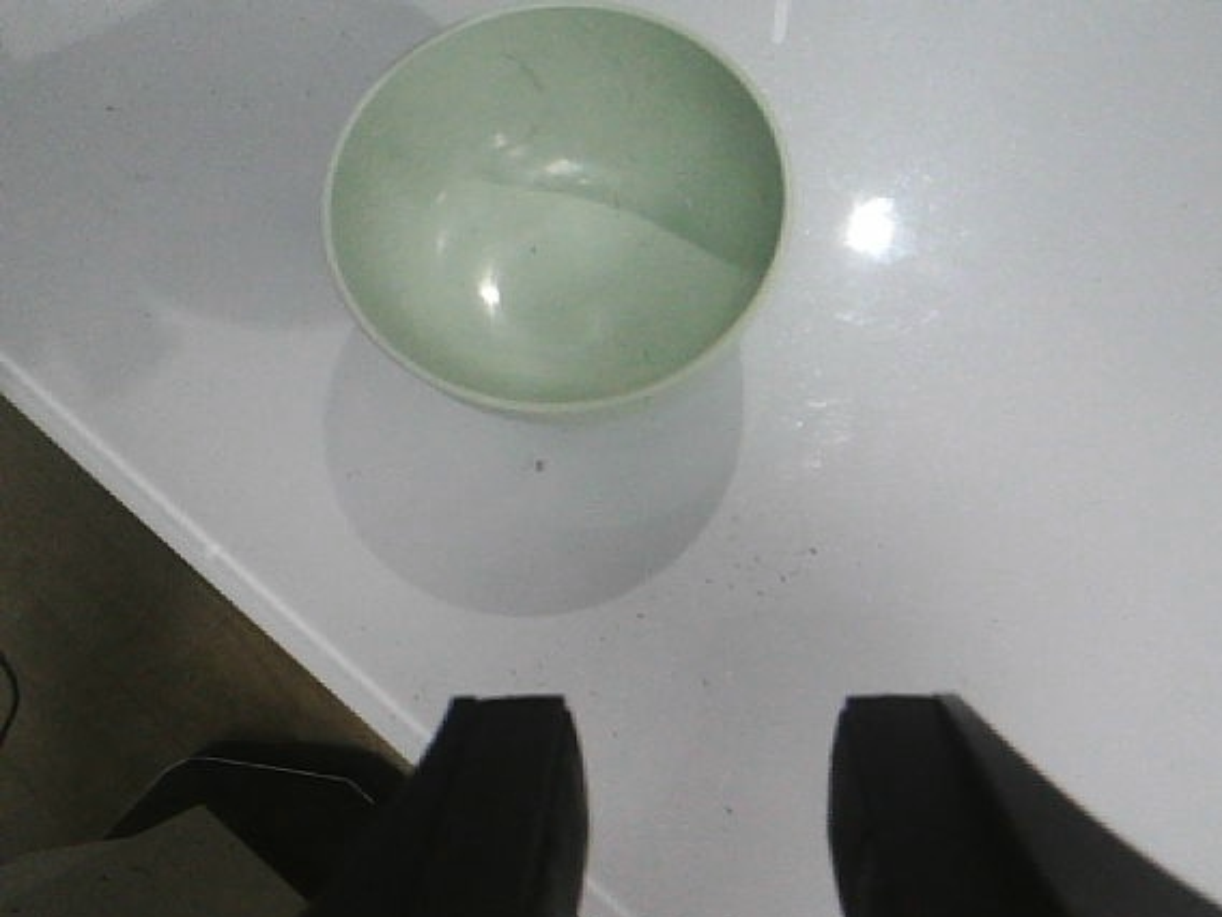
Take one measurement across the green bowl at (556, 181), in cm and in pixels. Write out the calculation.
Physical size ≈ 13.1 cm
Edge pixels: (323, 209), (784, 209)
Size in pixels = 784 − 323 = 461 px
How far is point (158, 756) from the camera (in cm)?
95.4
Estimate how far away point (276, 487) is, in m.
0.341
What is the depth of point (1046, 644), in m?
0.323
